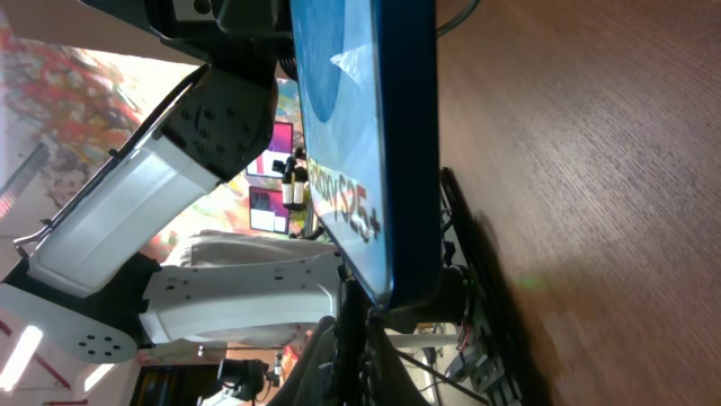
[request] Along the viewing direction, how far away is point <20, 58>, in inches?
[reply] 91.2 in from the camera.
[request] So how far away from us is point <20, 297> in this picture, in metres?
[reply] 0.290 m, roughly.
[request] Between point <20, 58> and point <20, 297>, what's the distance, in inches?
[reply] Around 115.6 in, point to point.
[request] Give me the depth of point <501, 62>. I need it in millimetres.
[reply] Somewhere near 418 mm.
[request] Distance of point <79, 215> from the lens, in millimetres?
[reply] 274 mm, roughly.
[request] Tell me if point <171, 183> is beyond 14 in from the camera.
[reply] no
